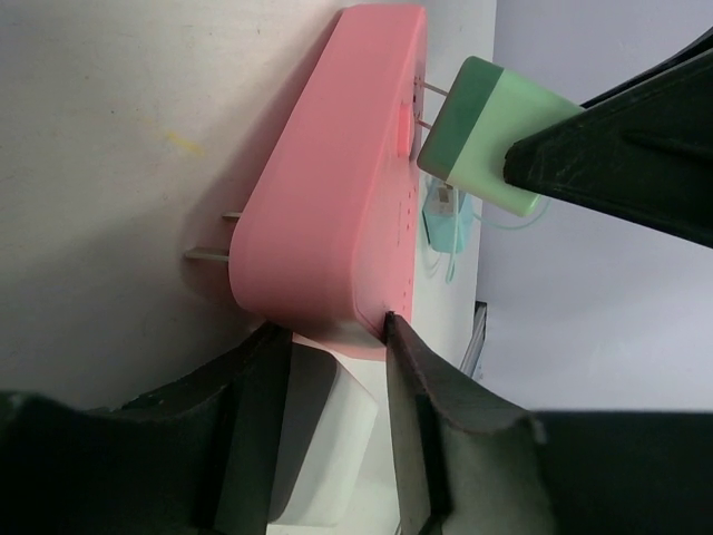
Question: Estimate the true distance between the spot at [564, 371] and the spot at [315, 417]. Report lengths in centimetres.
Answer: 67.1 centimetres

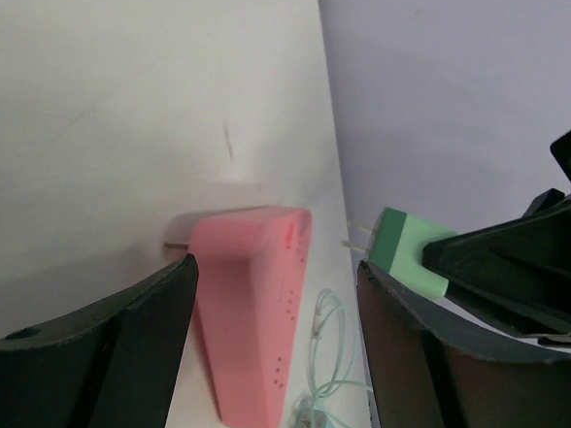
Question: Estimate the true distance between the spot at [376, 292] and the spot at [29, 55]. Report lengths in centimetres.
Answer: 14.5 centimetres

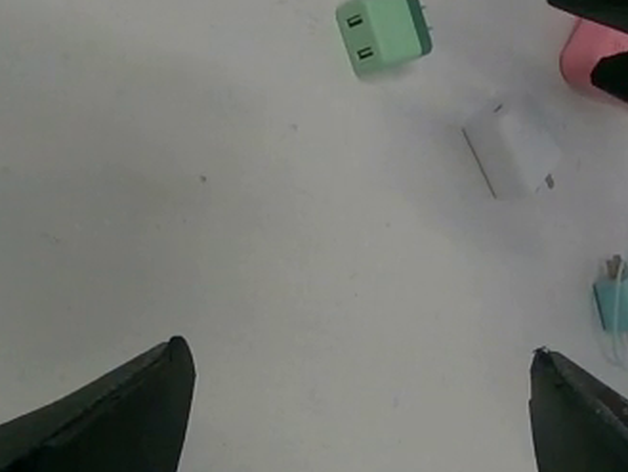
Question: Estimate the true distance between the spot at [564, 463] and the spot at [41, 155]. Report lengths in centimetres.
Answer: 25.8 centimetres

